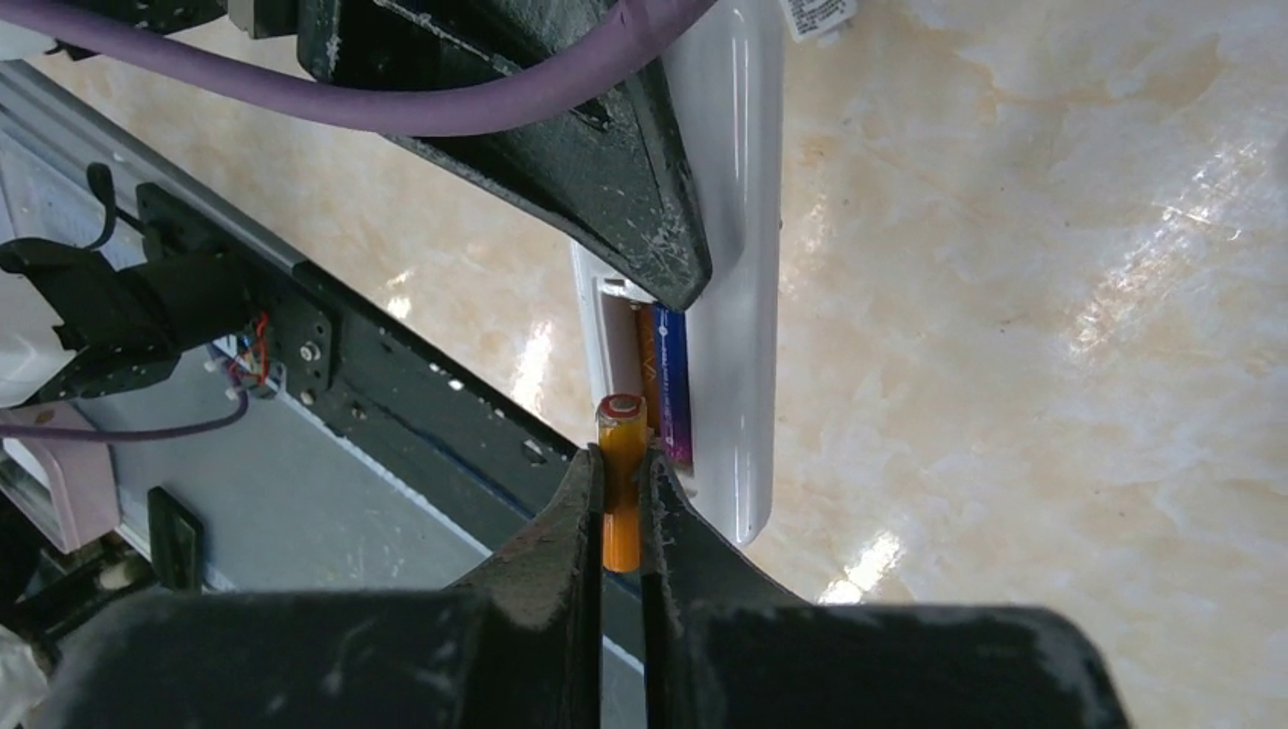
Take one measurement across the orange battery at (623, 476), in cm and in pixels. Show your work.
Actual span ~ 3.7 cm
Endpoints: (621, 393), (627, 571)
Span in pixels = sqrt((627 - 621)**2 + (571 - 393)**2) = 178 px
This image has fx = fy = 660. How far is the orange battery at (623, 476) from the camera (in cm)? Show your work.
Depth = focal length * actual span / span in pixels = 660 * 3.7 / 178 = 13.7 cm
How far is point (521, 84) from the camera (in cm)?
9.9
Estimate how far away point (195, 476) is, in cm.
65.1
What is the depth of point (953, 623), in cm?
3.4
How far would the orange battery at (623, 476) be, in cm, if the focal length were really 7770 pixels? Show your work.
Depth = focal length * actual span / span in pixels = 7770 * 3.7 / 178 = 161.5 cm
